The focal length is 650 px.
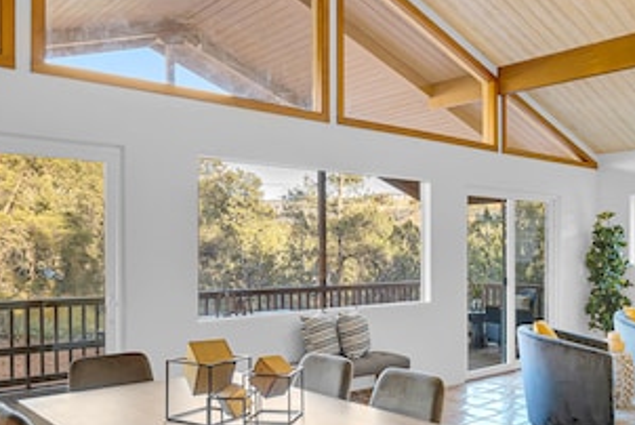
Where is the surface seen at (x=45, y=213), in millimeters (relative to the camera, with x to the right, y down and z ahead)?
(-1579, 26, 4136)

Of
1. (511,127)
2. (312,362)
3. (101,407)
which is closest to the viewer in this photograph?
(101,407)

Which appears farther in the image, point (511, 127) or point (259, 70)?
point (511, 127)

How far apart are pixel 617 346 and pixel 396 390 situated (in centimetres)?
356

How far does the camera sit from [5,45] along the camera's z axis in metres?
4.05

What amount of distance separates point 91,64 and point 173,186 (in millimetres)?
872

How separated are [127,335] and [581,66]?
455 centimetres

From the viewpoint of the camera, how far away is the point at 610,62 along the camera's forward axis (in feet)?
18.8

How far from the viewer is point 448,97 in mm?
6529

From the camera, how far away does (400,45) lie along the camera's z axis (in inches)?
244

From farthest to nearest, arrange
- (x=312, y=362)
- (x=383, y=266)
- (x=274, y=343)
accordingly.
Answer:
(x=383, y=266) → (x=274, y=343) → (x=312, y=362)

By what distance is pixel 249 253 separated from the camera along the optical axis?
5102 mm

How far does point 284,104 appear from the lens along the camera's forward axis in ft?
17.1

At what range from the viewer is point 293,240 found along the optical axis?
5.41 metres

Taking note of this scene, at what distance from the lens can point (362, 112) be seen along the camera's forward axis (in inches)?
224

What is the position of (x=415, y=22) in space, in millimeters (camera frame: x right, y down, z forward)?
(941, -1751, 6181)

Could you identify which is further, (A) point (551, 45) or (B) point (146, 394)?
(A) point (551, 45)

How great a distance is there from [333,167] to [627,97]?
342cm

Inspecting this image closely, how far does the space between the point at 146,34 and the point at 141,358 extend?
7.90ft

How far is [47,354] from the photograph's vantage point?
406 centimetres

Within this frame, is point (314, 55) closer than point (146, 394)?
No

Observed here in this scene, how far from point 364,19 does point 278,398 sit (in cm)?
420

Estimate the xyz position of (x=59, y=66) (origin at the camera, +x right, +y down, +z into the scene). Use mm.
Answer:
(-1490, -844, 4217)
